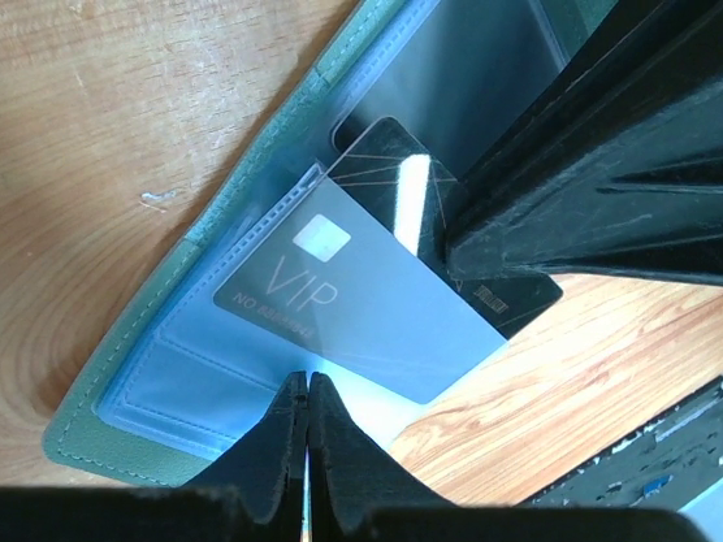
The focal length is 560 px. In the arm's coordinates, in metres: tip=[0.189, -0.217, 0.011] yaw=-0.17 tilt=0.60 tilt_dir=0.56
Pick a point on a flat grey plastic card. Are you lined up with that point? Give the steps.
Flat grey plastic card: at (363, 312)
Spot straight below the gripper: (293, 368)
Gap right in the picture ≈ 0.012 m
Gap up in the picture ≈ 0.022 m
Picture right, in the arm's axes = (cos(yaw), sin(yaw)) = (cos(-0.17), sin(-0.17)) = (0.986, -0.169)
Picture up, in the arm's axes = (-sin(yaw), cos(yaw)) = (0.169, 0.986)
Move = gap right × picture right + gap up × picture up = 0.012 × (0.986, -0.169) + 0.022 × (0.169, 0.986) = (0.016, 0.020) m
New position = tip + move = (0.189, -0.217) + (0.016, 0.020) = (0.205, -0.197) m
Distance to move = √(0.016² + 0.020²) = 0.026 m
Lined up (within 0.02 m)? 0.026 ≥ 0.02, so no
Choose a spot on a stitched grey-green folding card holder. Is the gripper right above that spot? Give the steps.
Stitched grey-green folding card holder: at (126, 455)
Spot straight below the gripper: (293, 368)
Gap right in the picture ≈ -0.047 m
Gap up in the picture ≈ -0.009 m
Picture right, in the arm's axes = (cos(yaw), sin(yaw)) = (cos(-0.17), sin(-0.17)) = (0.986, -0.169)
Picture up, in the arm's axes = (-sin(yaw), cos(yaw)) = (0.169, 0.986)
Move = gap right × picture right + gap up × picture up = -0.047 × (0.986, -0.169) + (-0.009) × (0.169, 0.986) = (-0.048, -0.001) m
New position = tip + move = (0.189, -0.217) + (-0.048, -0.001) = (0.141, -0.218) m
Distance to move = √((-0.048)² + (-0.001)²) = 0.048 m
Lined up (within 0.02 m)? 0.048 ≥ 0.02, so no
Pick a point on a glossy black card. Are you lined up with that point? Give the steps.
Glossy black card: at (385, 146)
Spot straight below the gripper: (293, 368)
Gap right in the picture ≈ 0.014 m
Gap up in the picture ≈ 0.062 m
Picture right, in the arm's axes = (cos(yaw), sin(yaw)) = (cos(-0.17), sin(-0.17)) = (0.986, -0.169)
Picture up, in the arm's axes = (-sin(yaw), cos(yaw)) = (0.169, 0.986)
Move = gap right × picture right + gap up × picture up = 0.014 × (0.986, -0.169) + 0.062 × (0.169, 0.986) = (0.024, 0.059) m
New position = tip + move = (0.189, -0.217) + (0.024, 0.059) = (0.213, -0.158) m
Distance to move = √(0.024² + 0.059²) = 0.064 m
Lined up (within 0.02 m)? 0.064 ≥ 0.02, so no
